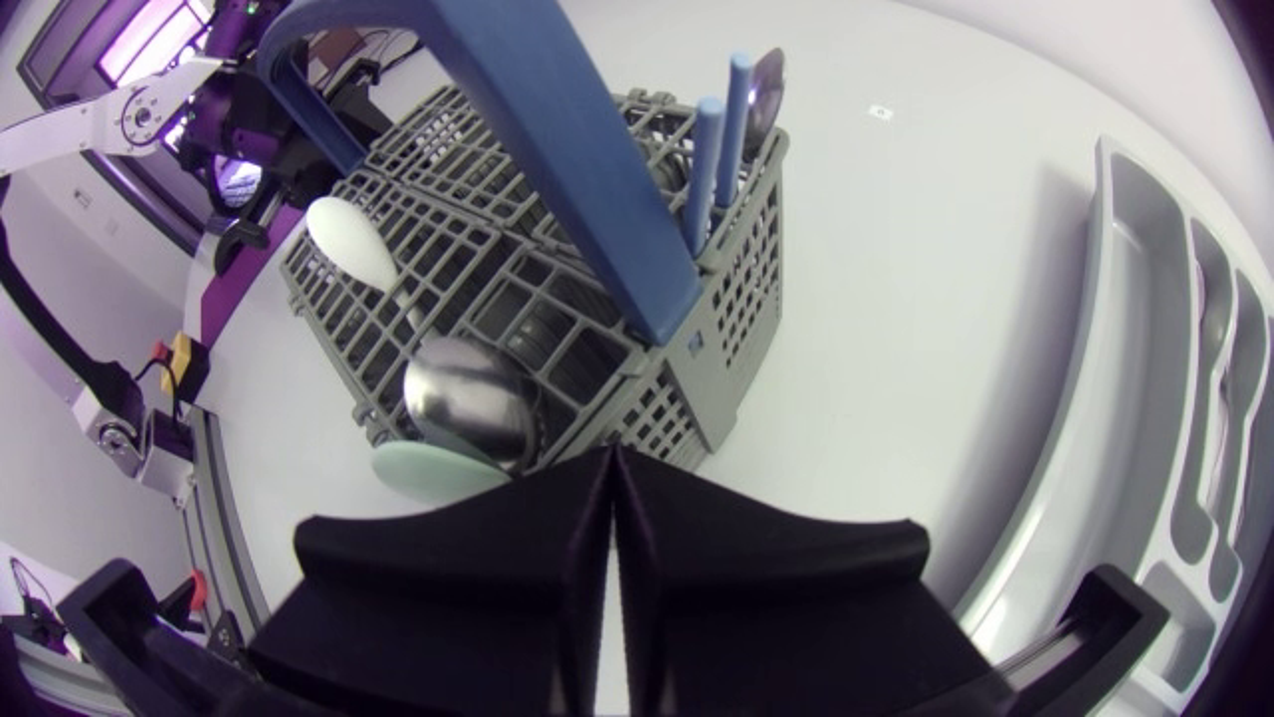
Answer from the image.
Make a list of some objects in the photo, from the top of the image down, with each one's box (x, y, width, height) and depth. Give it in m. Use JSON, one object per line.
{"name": "metal spoon", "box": [744, 48, 42, 109], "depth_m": 0.105}
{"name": "gray cutlery basket", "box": [283, 86, 505, 382], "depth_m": 0.126}
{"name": "blue handled utensil", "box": [683, 98, 42, 159], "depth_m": 0.067}
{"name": "metal spoon", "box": [305, 197, 119, 134], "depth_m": 0.130}
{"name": "metal spoon", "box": [404, 337, 137, 137], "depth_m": 0.082}
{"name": "white plastic spoon", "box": [372, 440, 138, 68], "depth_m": 0.075}

